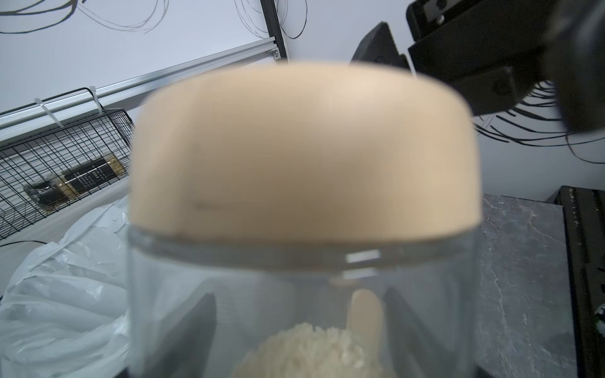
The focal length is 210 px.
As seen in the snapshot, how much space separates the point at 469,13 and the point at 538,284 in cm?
44.2

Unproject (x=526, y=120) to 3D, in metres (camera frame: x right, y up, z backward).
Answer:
(0.476, 0.141, -0.442)

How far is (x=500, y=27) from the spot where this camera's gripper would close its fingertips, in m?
0.15

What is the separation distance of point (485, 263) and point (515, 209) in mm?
166

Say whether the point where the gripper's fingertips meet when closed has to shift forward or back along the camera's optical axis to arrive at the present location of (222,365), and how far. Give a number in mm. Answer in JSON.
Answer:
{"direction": "back", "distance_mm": 32}

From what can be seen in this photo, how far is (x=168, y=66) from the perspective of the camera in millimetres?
505

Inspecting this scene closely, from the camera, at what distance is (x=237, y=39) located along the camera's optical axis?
0.62 m

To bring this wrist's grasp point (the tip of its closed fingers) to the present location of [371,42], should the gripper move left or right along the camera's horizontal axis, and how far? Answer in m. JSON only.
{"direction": "right", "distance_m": 0.042}

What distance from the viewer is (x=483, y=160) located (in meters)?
0.53

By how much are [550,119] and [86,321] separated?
795mm

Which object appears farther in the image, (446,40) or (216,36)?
(216,36)

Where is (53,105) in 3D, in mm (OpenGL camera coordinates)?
(-429, 139, -364)

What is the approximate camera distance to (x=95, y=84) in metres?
0.42

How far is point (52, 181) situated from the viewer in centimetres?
29.3

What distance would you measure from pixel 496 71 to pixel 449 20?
3.8 centimetres

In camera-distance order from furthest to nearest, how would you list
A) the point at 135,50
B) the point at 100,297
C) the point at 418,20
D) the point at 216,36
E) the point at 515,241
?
1. the point at 216,36
2. the point at 135,50
3. the point at 515,241
4. the point at 100,297
5. the point at 418,20

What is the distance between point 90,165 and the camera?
317 millimetres

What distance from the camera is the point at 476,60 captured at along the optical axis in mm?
110

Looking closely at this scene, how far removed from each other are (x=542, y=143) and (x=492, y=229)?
8.10 inches

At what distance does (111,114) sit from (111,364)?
1.522 feet

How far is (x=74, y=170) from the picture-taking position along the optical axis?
308 millimetres

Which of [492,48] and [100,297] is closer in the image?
[492,48]

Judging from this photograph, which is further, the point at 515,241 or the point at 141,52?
the point at 141,52

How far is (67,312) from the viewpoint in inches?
8.30

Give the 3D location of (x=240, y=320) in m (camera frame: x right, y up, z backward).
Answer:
(-0.022, -0.046, -0.079)

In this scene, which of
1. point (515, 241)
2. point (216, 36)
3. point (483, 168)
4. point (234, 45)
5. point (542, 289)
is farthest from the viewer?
point (234, 45)

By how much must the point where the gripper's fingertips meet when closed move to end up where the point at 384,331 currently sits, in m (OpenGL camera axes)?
(0.072, -0.063, -0.086)
